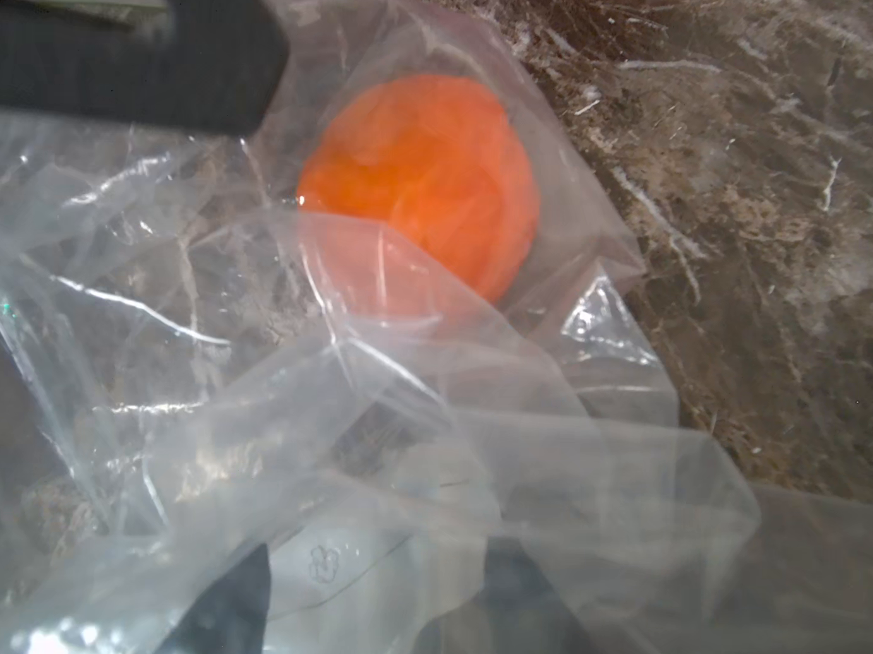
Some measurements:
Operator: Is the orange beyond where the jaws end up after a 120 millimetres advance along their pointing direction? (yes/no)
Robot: no
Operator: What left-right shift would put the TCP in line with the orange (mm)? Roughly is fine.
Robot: 15 millimetres to the right
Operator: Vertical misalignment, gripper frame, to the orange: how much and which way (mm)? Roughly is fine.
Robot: 68 millimetres up
